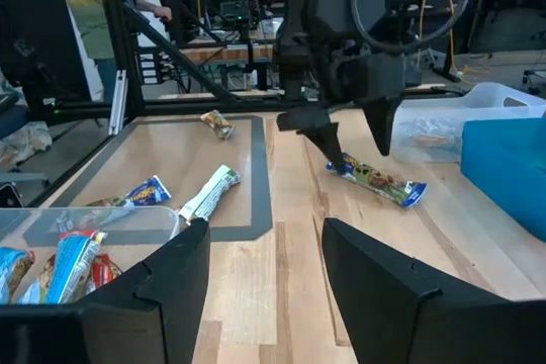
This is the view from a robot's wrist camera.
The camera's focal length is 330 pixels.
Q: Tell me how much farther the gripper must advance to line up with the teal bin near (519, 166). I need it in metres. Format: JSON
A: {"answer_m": 0.229}
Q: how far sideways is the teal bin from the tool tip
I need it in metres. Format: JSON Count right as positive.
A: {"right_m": 0.279}
